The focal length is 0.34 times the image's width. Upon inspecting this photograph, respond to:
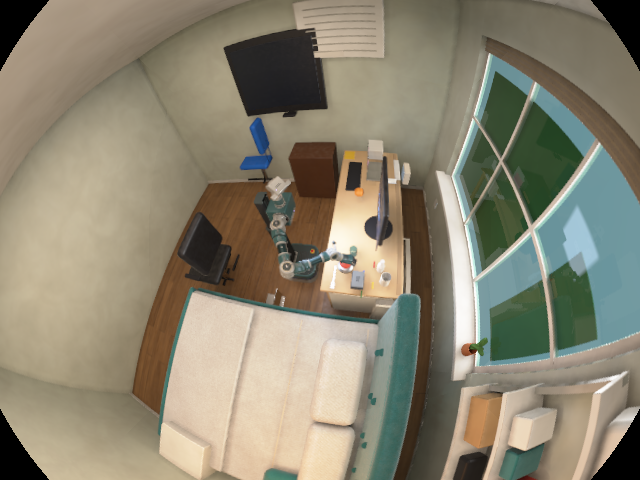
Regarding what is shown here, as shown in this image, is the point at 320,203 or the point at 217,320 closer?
the point at 217,320

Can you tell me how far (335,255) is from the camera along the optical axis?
1440mm

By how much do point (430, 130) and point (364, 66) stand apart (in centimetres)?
108.6

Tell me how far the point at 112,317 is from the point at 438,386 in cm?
382.1

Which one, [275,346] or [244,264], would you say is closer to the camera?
[275,346]

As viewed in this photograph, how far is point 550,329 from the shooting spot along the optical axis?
1.690 ft

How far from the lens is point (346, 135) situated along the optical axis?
2.509 m

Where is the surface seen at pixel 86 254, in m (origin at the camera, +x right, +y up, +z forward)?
(-2.708, -0.168, 1.474)

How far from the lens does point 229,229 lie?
3068 millimetres

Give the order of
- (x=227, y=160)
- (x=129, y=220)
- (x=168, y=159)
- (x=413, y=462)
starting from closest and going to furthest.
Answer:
(x=413, y=462) → (x=129, y=220) → (x=168, y=159) → (x=227, y=160)

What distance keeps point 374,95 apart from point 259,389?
307.3cm

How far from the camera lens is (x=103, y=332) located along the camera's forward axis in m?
1.611

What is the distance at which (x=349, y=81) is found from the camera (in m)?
1.871

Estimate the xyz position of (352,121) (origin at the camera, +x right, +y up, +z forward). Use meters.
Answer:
(0.387, 1.410, 2.314)

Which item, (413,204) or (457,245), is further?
(413,204)

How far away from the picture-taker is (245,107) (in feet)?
7.415

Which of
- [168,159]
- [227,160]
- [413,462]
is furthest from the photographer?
[227,160]

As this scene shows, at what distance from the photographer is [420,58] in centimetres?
145.1

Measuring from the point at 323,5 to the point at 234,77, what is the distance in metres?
1.287

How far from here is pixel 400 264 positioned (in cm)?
168.4

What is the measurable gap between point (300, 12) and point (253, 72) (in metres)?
0.866

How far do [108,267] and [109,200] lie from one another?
83.6 centimetres

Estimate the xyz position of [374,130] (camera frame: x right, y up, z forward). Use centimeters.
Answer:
(66.1, 132.8, 236.1)
